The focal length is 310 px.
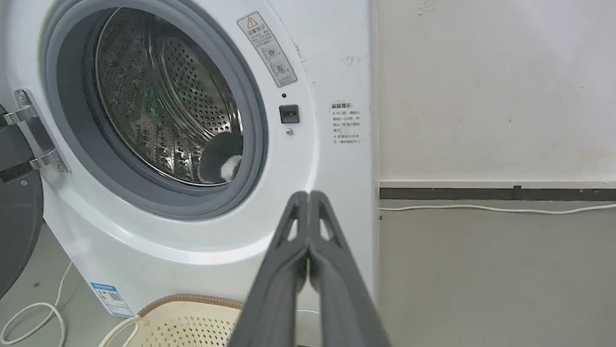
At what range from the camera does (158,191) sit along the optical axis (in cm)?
52.3

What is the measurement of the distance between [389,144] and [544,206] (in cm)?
46.4

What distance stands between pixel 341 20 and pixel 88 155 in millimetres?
436

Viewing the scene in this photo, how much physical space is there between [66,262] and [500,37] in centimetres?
136.8

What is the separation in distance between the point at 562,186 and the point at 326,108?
33.67 inches

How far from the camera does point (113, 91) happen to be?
538mm

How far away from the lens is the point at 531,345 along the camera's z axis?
545 millimetres

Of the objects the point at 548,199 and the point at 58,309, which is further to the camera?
the point at 548,199

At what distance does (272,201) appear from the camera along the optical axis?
16.98 inches

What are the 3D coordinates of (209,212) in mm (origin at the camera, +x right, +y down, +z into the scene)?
(-155, 61, 472)

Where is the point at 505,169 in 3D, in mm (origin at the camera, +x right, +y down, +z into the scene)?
(556, -12, 862)

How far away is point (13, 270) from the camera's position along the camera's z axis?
0.452m

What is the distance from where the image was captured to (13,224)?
441 millimetres

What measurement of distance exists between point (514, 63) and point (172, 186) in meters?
0.821

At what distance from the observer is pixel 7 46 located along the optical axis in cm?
40.1

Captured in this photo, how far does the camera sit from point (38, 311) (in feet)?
2.470

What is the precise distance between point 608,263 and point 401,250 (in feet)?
1.488

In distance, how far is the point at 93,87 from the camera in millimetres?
491

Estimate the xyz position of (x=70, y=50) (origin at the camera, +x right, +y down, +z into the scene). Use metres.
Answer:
(-0.328, -0.170, 0.406)

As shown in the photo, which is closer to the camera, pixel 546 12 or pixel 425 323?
pixel 425 323

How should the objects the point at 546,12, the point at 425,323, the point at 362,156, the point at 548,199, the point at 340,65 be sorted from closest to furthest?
the point at 340,65 < the point at 362,156 < the point at 425,323 < the point at 546,12 < the point at 548,199

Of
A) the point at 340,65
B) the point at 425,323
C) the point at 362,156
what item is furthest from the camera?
the point at 425,323

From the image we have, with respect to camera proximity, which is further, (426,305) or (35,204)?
(426,305)
